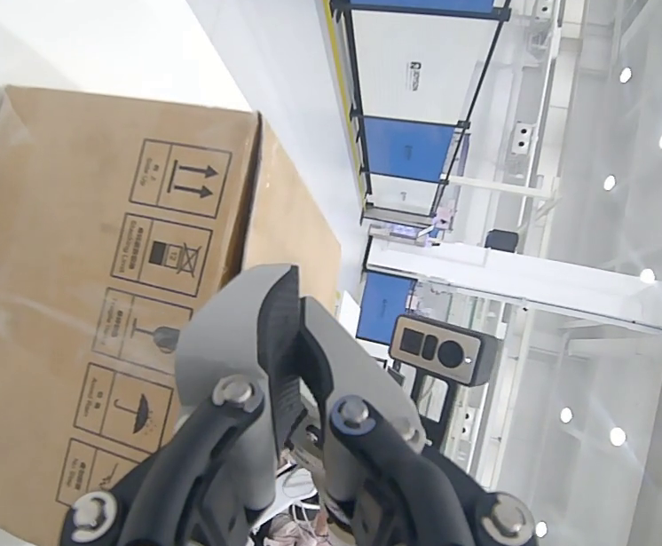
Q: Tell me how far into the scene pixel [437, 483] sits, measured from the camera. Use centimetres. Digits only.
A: 7.3
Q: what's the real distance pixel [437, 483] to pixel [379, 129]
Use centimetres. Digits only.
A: 440.8
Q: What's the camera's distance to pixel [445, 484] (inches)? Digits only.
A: 2.9
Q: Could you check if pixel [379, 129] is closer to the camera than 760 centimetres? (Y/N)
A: Y
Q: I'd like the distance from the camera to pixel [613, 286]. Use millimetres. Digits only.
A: 5126
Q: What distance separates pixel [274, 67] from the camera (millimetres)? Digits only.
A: 2218
